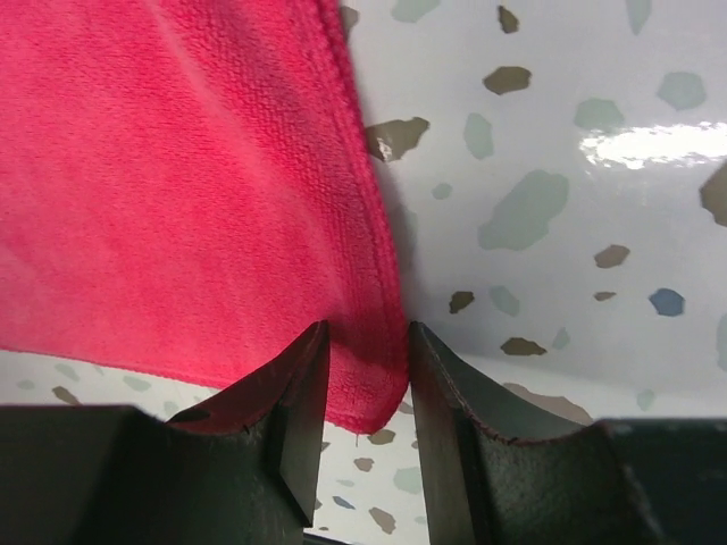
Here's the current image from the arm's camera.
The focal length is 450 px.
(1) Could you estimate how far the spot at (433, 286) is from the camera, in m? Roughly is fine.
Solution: 0.14m.
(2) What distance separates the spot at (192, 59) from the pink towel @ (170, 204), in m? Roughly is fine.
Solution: 0.05m.
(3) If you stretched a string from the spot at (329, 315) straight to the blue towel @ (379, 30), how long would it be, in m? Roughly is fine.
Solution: I don't see the blue towel anywhere in the frame.
